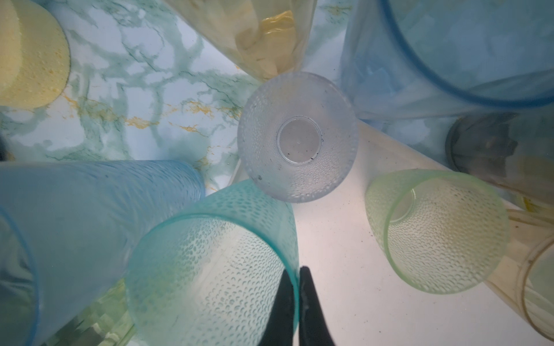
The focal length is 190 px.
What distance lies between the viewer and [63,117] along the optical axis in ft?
0.689

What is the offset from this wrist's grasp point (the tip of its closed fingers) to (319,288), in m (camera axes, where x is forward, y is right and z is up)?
(0.117, 0.030, -0.072)

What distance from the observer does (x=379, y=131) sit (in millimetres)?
186

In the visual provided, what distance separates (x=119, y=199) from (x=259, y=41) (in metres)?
0.114

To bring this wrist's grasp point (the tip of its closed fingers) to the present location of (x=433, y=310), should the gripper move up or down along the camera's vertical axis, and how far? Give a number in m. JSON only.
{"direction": "down", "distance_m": 0.092}

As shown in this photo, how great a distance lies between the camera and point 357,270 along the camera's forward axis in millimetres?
207

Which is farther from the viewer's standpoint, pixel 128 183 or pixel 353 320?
pixel 353 320

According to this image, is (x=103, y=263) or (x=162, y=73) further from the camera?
(x=162, y=73)

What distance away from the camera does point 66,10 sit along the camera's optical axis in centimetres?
19.7

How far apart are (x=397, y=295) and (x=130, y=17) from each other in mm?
385

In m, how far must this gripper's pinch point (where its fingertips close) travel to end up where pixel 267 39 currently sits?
0.112

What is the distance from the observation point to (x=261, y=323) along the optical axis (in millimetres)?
109

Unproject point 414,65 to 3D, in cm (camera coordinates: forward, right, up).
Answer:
(5.7, 3.6, 2.8)

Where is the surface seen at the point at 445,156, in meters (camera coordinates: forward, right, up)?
(0.192, 0.151, 0.010)

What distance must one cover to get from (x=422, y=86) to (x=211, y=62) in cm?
19.7

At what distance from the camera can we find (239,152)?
0.395ft

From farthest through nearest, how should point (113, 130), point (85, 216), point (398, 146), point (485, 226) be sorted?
point (113, 130)
point (398, 146)
point (485, 226)
point (85, 216)

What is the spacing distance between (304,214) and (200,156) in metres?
0.125

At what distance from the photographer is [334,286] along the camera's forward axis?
21.0 cm

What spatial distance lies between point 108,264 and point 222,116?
14.2 centimetres

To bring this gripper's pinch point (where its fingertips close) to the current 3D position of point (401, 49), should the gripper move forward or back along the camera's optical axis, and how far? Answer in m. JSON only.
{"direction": "back", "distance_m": 0.037}

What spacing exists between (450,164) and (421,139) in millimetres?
37

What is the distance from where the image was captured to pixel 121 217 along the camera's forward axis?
0.108 m

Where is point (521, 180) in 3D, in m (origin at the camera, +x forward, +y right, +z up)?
(0.124, 0.147, -0.008)

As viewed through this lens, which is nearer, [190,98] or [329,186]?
[329,186]

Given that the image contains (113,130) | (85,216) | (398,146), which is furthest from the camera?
(113,130)

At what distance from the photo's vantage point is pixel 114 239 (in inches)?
4.02
